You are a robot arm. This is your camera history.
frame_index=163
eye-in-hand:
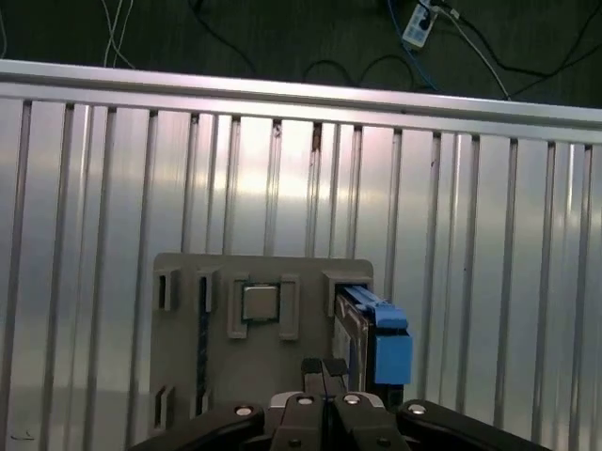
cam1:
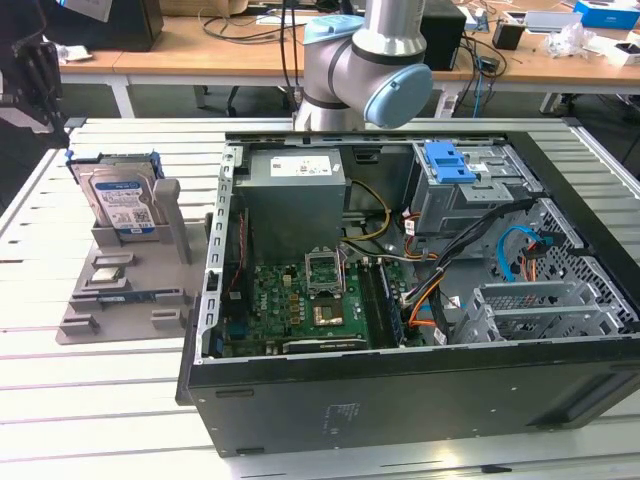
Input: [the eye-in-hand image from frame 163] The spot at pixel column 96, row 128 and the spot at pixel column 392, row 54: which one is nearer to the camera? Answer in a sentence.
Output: The spot at pixel column 96, row 128 is nearer.
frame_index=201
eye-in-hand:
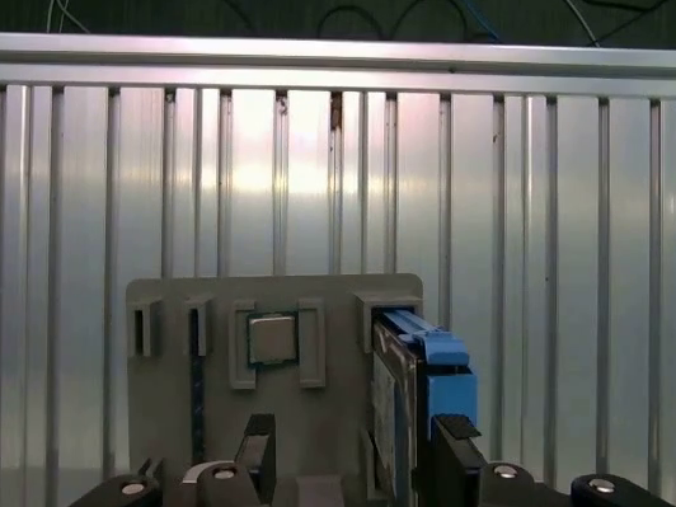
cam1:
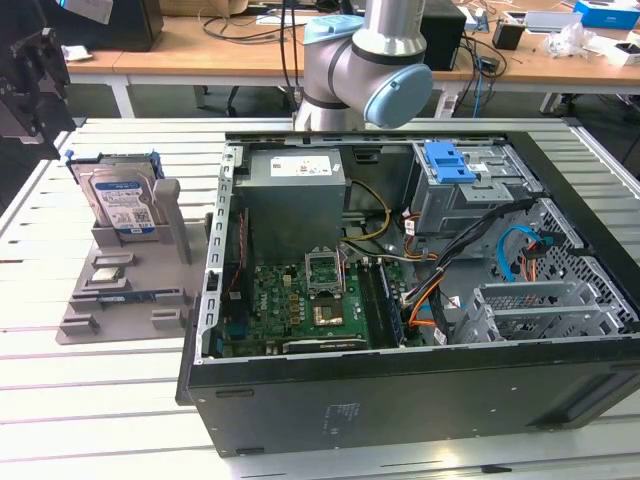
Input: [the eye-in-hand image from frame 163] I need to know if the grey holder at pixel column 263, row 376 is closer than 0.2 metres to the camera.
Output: nope
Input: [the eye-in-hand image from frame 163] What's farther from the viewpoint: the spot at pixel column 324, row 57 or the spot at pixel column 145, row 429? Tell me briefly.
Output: The spot at pixel column 324, row 57, I'd say.
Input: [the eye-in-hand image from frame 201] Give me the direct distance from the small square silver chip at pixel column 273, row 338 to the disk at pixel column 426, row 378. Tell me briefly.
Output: Best guess: 0.158 metres.
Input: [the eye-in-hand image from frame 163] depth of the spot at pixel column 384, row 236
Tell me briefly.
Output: Around 0.369 metres.
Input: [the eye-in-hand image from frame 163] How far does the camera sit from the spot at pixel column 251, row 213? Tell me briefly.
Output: Roughly 0.364 metres from the viewpoint.
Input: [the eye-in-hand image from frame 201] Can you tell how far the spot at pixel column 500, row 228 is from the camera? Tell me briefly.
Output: Approximately 0.377 metres.
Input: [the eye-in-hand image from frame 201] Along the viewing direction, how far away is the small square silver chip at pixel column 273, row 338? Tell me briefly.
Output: 0.344 metres, roughly.
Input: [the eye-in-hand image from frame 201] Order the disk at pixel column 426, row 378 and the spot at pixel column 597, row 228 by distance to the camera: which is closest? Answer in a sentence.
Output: It looks like the disk at pixel column 426, row 378 is nearer.
